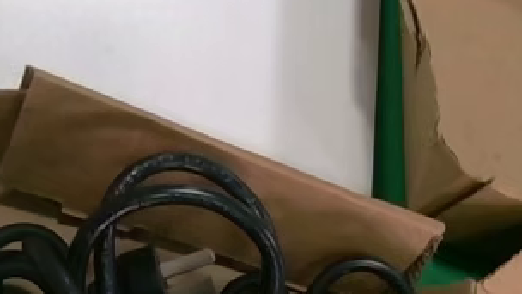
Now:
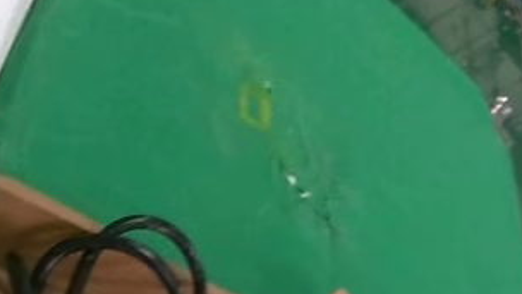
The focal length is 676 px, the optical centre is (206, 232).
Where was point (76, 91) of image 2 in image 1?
out of view
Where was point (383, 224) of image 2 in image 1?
out of view
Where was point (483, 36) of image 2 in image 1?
out of view
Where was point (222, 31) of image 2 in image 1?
out of view
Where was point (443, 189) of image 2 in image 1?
out of view
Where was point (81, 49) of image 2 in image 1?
out of view
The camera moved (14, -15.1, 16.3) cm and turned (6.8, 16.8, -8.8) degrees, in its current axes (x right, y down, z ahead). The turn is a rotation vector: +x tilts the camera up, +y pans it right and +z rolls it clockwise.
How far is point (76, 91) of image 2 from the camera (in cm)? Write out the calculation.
Match in image 1: out of view, so can't triangulate
Depth by eye ≈ 39.1 cm
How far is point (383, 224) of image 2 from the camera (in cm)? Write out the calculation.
Match in image 1: out of view, so can't triangulate
Depth by eye ≈ 57.5 cm
